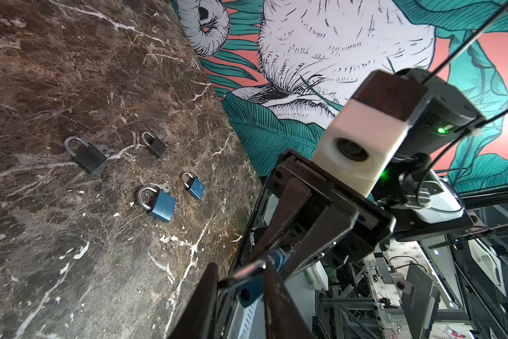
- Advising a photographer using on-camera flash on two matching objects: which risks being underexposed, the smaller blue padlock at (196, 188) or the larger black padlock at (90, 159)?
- The smaller blue padlock
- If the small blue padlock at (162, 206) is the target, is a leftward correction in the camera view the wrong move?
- No
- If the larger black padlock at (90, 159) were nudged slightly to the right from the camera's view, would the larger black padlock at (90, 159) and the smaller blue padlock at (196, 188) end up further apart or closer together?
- Closer together
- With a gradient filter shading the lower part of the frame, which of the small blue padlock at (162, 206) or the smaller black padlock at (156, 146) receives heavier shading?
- The small blue padlock
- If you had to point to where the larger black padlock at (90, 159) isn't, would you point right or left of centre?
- Right
